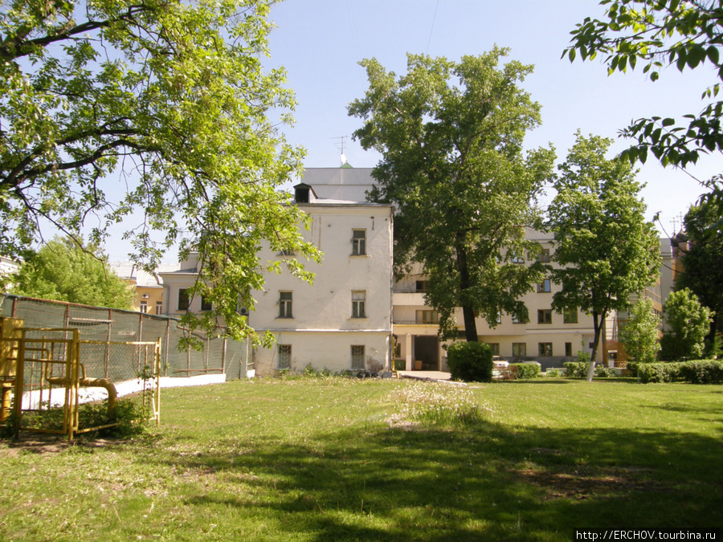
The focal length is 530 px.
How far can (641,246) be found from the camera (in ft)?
108

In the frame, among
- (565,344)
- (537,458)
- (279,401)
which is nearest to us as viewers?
(537,458)

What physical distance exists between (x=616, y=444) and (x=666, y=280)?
68.2m

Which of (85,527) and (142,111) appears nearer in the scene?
(85,527)

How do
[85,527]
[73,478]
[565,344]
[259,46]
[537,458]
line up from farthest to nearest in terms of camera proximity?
[565,344], [259,46], [537,458], [73,478], [85,527]

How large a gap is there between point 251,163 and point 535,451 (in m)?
7.81

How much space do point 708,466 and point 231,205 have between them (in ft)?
28.9

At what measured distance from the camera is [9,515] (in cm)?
513

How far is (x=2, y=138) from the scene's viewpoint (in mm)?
8922

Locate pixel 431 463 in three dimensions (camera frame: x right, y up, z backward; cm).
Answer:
(101, -277, -756)

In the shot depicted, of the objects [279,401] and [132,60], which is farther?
[279,401]

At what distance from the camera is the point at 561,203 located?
34.3 metres

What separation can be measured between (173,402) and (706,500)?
13.9 metres

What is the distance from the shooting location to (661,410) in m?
14.3

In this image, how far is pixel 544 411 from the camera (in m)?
13.8

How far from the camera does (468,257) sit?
112ft

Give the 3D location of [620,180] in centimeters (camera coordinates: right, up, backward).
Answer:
(1729, 606, -3509)

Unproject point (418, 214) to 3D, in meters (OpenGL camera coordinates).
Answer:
(3.60, 3.53, -32.97)

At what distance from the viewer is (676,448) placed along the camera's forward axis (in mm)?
8773

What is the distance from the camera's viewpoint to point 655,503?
5.66 meters

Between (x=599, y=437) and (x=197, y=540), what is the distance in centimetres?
782

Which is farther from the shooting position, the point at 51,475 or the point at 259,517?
the point at 51,475

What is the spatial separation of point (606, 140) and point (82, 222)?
34.3 meters
